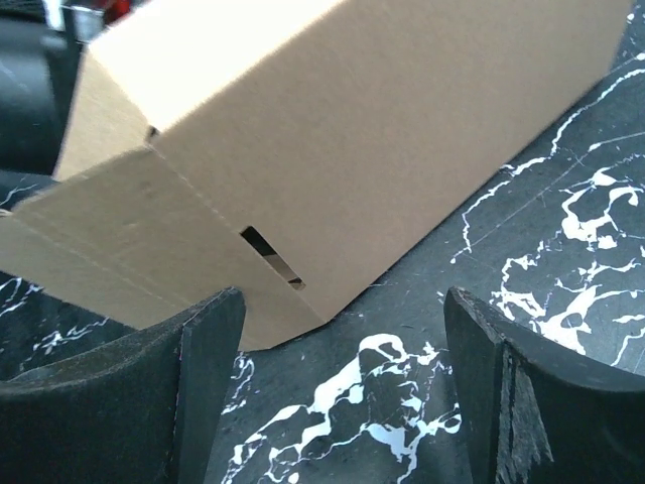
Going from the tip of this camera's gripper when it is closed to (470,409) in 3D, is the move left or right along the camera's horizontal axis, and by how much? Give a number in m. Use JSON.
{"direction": "right", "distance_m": 0.033}

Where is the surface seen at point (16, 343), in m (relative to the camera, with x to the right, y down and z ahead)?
(-0.172, 0.057, 0.261)

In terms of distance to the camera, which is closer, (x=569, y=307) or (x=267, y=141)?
(x=267, y=141)

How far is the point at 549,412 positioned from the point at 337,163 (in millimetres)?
99

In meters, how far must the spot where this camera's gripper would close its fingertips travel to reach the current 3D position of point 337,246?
0.03

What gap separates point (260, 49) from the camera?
0.353 ft

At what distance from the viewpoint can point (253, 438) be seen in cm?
19.9

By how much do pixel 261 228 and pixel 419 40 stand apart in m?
0.08

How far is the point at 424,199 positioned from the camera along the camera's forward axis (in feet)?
0.62

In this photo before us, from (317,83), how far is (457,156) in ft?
0.29

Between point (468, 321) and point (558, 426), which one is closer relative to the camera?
point (558, 426)

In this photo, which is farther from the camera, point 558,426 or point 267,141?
point 267,141

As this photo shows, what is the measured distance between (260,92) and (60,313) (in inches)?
8.45

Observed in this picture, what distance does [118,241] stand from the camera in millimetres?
124

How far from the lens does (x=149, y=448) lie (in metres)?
0.09

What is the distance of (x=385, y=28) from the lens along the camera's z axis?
0.392ft

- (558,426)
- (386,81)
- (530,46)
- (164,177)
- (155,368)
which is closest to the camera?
(558,426)

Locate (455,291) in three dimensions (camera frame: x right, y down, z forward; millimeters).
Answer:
(43, 16, 138)

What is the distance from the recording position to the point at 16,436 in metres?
0.06

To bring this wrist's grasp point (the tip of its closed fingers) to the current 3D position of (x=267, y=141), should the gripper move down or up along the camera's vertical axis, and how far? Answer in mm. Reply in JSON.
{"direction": "up", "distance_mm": 47}

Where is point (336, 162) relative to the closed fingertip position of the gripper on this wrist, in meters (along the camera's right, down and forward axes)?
(-0.002, -0.045, -0.006)

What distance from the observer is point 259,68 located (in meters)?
0.11

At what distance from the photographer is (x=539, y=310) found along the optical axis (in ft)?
0.60

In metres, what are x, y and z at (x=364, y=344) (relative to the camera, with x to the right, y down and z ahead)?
(0.020, 0.047, 0.201)

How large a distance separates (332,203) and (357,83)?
4.4 centimetres

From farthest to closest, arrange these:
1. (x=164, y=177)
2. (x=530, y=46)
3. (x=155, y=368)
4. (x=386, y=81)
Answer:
(x=530, y=46)
(x=386, y=81)
(x=164, y=177)
(x=155, y=368)

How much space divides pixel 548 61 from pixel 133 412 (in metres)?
0.19
